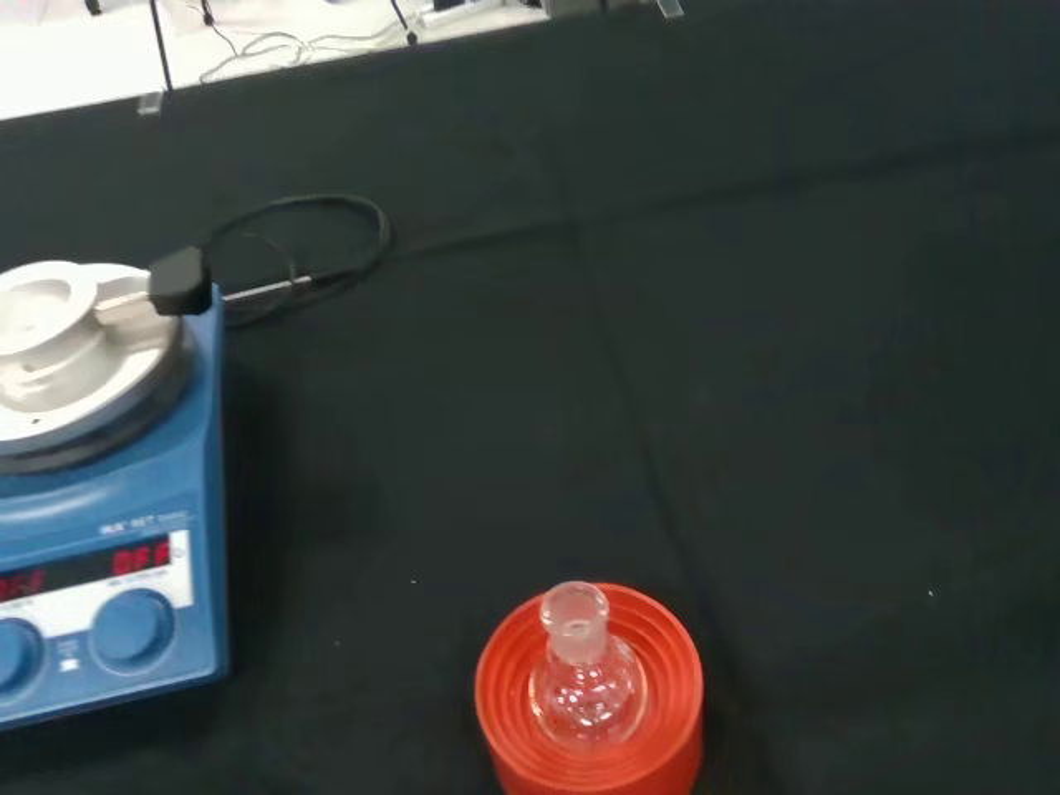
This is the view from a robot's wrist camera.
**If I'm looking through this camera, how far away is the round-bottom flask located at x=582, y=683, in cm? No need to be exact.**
41cm

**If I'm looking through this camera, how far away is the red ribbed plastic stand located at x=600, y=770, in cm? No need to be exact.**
40cm

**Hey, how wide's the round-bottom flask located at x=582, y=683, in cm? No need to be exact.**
4cm

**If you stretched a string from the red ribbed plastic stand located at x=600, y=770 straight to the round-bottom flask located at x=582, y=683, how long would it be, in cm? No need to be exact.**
3cm

